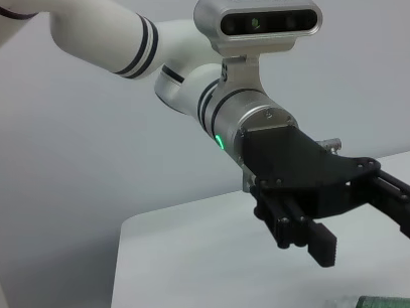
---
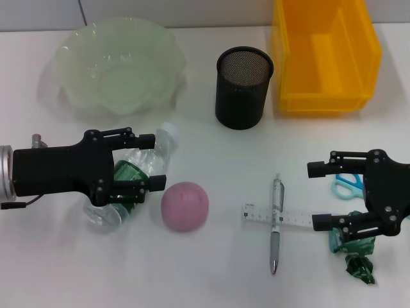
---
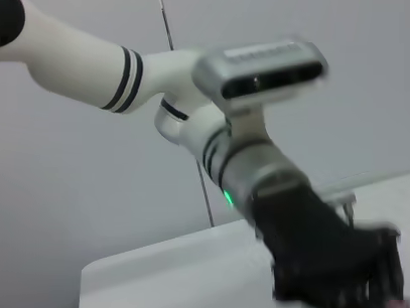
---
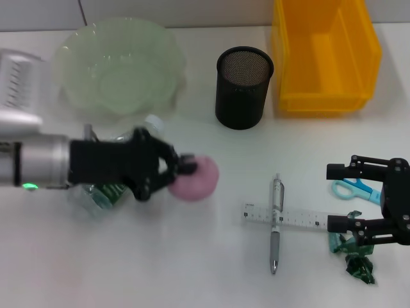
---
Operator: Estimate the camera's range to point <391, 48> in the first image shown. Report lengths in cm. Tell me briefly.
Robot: 88.8 cm, roughly.
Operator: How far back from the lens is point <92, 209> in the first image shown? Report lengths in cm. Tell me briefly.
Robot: About 90.8 cm.
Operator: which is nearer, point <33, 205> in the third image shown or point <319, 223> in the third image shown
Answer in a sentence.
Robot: Point <319, 223> in the third image shown is closest.
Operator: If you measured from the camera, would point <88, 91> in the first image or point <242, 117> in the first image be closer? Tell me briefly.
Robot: Point <242, 117> in the first image, I think.
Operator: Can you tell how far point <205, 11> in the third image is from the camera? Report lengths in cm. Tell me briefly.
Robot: 88.2 cm from the camera.
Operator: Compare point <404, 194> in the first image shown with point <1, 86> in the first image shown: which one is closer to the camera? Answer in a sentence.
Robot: Point <404, 194> in the first image shown is closer.
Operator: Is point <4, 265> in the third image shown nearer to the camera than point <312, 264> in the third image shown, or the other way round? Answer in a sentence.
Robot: I'd say point <312, 264> in the third image shown.
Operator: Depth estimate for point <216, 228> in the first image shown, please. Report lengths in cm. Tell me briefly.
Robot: Estimated at 78.3 cm.
